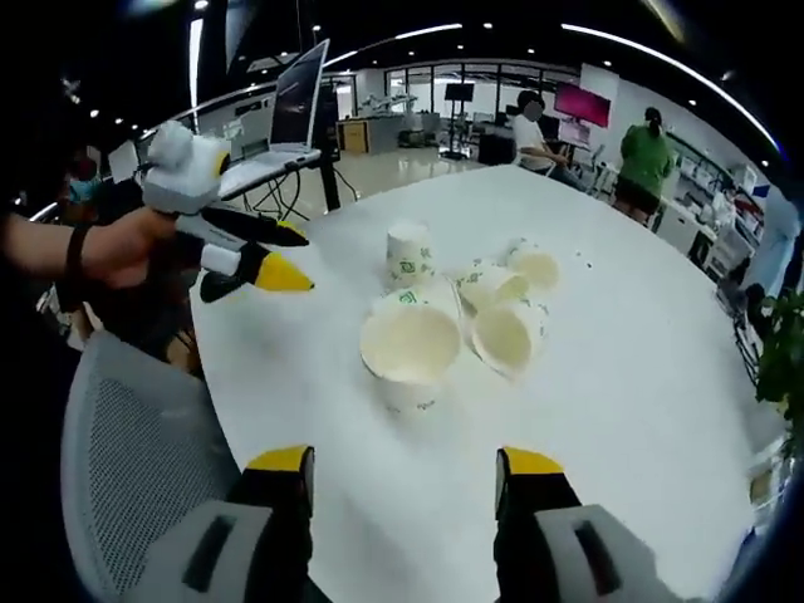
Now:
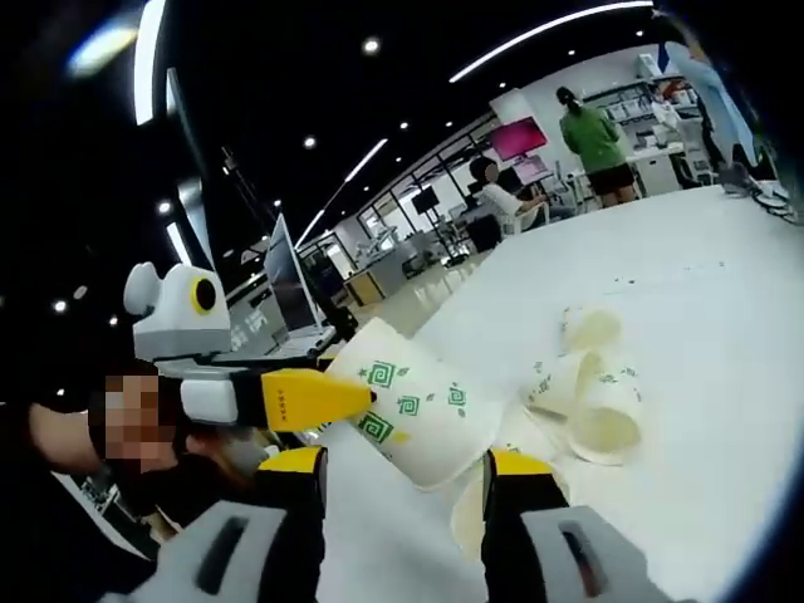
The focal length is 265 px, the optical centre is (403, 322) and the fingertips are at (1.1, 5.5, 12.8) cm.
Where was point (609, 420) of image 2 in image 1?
[510, 326]
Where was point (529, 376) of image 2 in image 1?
[465, 265]
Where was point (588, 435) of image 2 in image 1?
[489, 332]
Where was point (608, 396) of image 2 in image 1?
[519, 311]
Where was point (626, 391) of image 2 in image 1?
[534, 319]
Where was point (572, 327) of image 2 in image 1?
[519, 254]
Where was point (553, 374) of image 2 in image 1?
[485, 274]
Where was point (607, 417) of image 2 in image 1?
[509, 322]
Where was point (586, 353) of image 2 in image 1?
[518, 275]
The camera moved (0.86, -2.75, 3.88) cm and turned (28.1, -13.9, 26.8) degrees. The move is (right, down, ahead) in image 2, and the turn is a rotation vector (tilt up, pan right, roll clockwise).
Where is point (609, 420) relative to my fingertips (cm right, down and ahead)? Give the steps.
In image 1: (510, 326)
Lens distortion: too large to triangulate
Depth: about 15.0 cm
Right of the camera: about 16.2 cm
Down from the camera: about 7.7 cm
From the fingertips = (right, down, depth) - fingertips = (16.2, 7.7, 15.0) - (1.1, 5.5, 12.8) = (15.1, 2.2, 2.2) cm
If I closed now, would that point be between the fingertips? no
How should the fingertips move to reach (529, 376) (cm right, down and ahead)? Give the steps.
In image 1: (465, 265)
Lens distortion: too large to triangulate
Depth: about 26.0 cm
Right of the camera: about 13.7 cm
Down from the camera: about 5.8 cm
From the fingertips = (right, down, depth) - fingertips = (13.7, 5.8, 26.0) - (1.1, 5.5, 12.8) = (12.6, 0.3, 13.2) cm
If I closed now, would that point be between the fingertips? no
